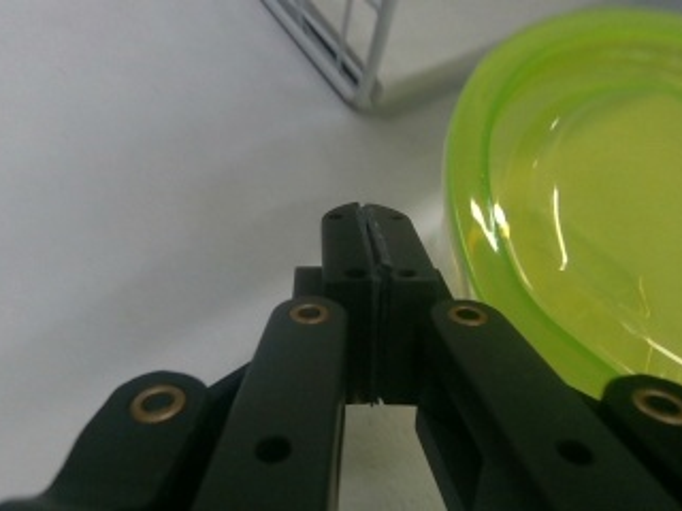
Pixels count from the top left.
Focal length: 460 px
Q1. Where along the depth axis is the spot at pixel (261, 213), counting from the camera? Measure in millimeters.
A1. 136 mm.

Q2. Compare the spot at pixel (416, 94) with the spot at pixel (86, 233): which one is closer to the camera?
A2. The spot at pixel (86, 233).

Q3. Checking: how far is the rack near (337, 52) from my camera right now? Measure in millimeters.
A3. 156 mm.

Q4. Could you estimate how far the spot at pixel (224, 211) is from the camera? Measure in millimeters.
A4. 134 mm.

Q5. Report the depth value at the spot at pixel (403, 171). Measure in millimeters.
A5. 153 mm.

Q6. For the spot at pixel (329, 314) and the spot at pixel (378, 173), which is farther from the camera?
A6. The spot at pixel (378, 173).

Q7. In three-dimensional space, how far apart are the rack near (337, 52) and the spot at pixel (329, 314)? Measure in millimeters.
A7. 113 mm.

